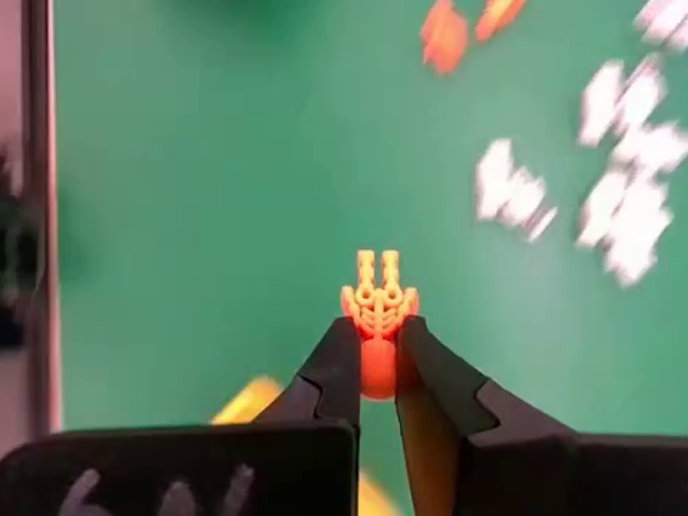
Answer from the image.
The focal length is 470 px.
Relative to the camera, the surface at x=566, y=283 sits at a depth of 27.1cm.
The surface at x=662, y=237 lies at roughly 26.7cm from the camera.
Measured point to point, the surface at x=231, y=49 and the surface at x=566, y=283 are 26.1cm apart.
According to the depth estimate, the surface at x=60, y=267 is 31.3cm from the camera.
